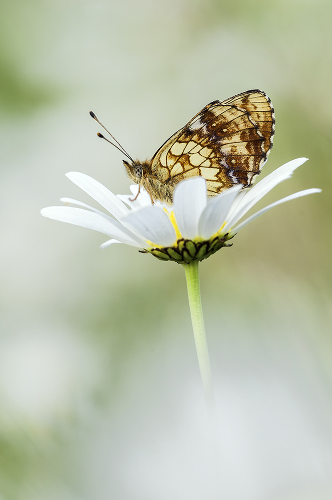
How long does the butterfly measure from end to end? Report lengths in mm.
About 24mm

Range to the butterfly? Report lengths in mm.
About 80mm

